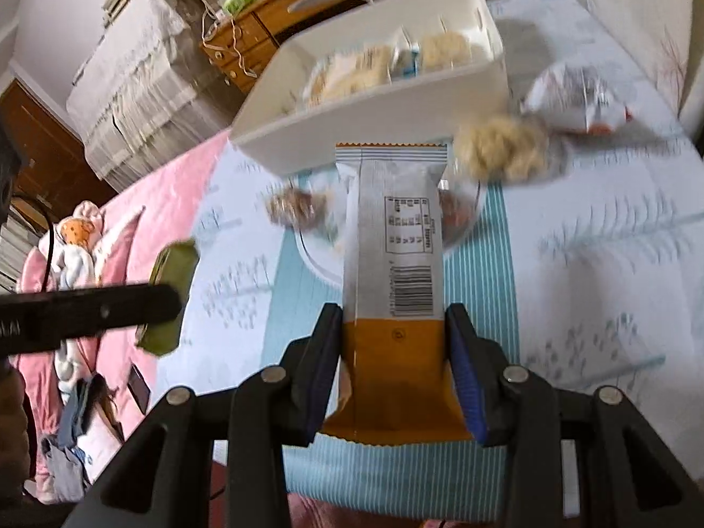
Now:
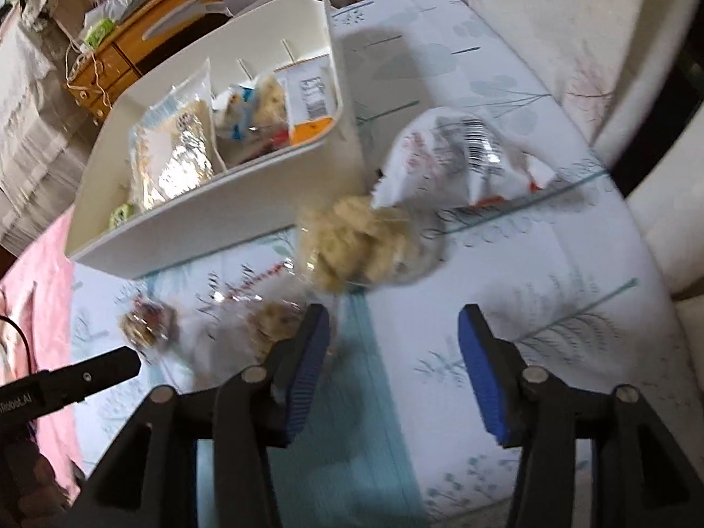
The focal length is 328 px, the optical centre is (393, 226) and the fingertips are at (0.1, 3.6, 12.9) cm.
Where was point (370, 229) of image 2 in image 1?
[513, 137]
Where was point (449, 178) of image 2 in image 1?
[572, 106]
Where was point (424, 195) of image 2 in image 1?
[555, 112]
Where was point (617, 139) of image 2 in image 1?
[695, 109]
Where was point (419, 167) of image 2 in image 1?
[553, 92]
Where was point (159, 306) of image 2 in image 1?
[311, 194]
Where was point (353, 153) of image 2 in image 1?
[505, 84]
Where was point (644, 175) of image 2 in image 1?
out of view
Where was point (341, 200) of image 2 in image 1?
[491, 117]
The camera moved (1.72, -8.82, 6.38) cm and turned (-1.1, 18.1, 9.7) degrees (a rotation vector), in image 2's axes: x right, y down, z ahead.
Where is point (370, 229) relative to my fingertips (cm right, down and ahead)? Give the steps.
In image 1: (513, 137)
Lens distortion: too large to triangulate
Estimated depth ≈ 19.6 cm
Right of the camera = (x − centre x) × depth / focal length = (370 − 393) × 19.6 / 328 = -1.4 cm
Down from the camera = (y − centre y) × depth / focal length = (229 − 226) × 19.6 / 328 = 0.2 cm
Offset = (right, down, depth) − fingertips = (-1.4, 0.2, 19.6) − (0.1, 3.6, 12.9) = (-1.5, -3.4, 6.7) cm
Is that point where the fingertips would close? no
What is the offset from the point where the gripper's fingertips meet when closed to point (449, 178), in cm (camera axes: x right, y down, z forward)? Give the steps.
In image 1: (572, 106)
Lens distortion: too large to triangulate
Estimated depth ≈ 17.9 cm
Right of the camera = (x − centre x) × depth / focal length = (449 − 393) × 17.9 / 328 = 3.1 cm
Down from the camera = (y − centre y) × depth / focal length = (178 − 226) × 17.9 / 328 = -2.6 cm
Offset = (right, down, depth) − fingertips = (3.1, -2.6, 17.9) − (0.1, 3.6, 12.9) = (3.0, -6.2, 5.0) cm
Is that point where the fingertips would close? no
